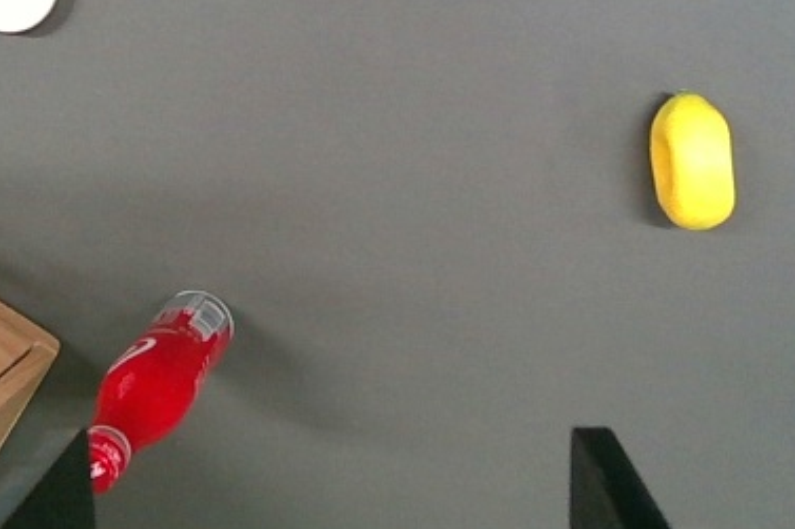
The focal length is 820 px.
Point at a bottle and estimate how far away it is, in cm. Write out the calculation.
Location: (148, 386)
Opposite edges: (116, 360), (181, 417)
Size in pixels = sqrt((181 - 116)**2 + (417 - 360)**2) = 86 px
True size ~ 5.0 cm
Distance from the camera = focal length * true size / size in pixels = 820 * 5.0 / 86 = 47.7 cm
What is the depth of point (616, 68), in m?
0.52
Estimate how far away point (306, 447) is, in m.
0.60
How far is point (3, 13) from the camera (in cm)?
53.4
